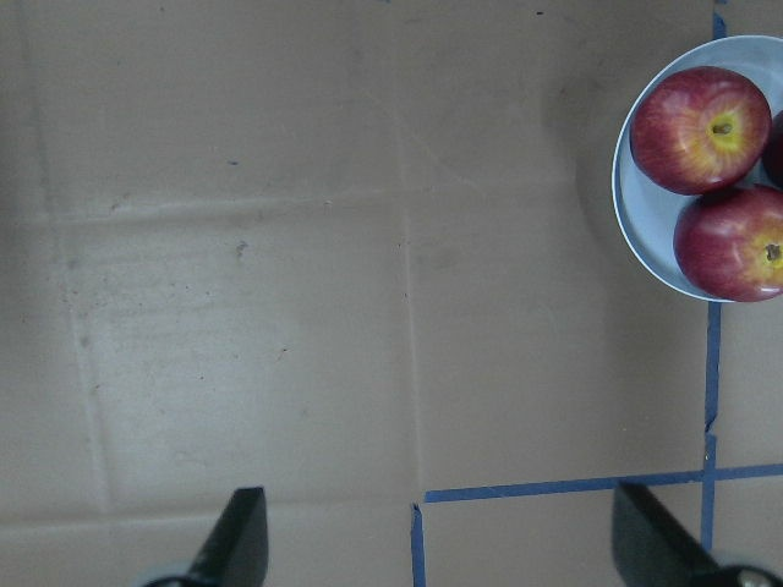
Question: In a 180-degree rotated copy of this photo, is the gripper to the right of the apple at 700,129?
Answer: yes

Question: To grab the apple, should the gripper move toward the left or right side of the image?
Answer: right

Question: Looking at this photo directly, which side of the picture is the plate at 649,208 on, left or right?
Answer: right

